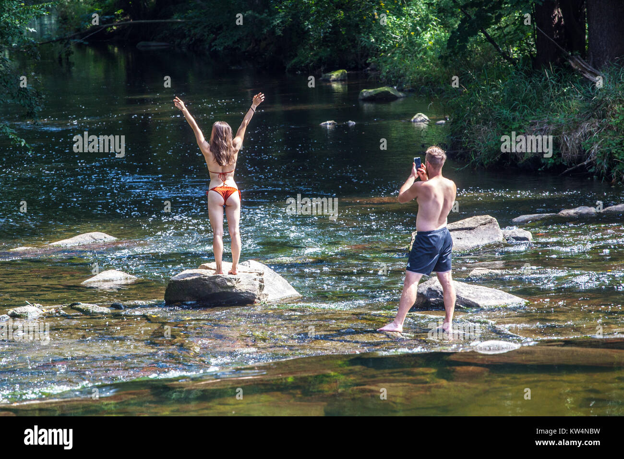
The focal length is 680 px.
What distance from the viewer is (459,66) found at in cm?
1870

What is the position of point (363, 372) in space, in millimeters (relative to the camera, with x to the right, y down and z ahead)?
(413, 1147, 5438)

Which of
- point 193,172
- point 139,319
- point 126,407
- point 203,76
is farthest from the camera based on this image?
point 203,76

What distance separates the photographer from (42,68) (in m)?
43.3

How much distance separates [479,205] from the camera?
44.2ft

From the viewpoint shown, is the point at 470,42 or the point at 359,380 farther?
the point at 470,42

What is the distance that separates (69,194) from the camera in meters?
15.5

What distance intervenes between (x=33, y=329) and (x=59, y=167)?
12.4m

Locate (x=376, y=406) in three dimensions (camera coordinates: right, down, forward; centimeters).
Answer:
(45, 124, 476)

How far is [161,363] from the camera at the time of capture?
579 centimetres

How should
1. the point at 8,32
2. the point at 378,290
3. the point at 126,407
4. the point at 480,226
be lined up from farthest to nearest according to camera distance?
the point at 8,32 > the point at 480,226 > the point at 378,290 > the point at 126,407

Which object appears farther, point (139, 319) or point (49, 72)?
point (49, 72)

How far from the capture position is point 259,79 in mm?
37062

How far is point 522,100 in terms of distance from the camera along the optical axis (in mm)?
16328

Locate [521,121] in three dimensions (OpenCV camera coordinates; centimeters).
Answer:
(481, -248, 1563)

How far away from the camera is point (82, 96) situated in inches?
1224

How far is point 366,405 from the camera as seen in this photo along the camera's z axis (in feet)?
15.7

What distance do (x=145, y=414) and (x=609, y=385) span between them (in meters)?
3.34

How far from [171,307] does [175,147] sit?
44.5ft

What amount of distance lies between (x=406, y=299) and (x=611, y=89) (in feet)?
34.7

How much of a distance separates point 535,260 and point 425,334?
3.78 metres

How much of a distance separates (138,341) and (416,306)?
10.1 feet

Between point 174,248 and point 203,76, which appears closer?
point 174,248
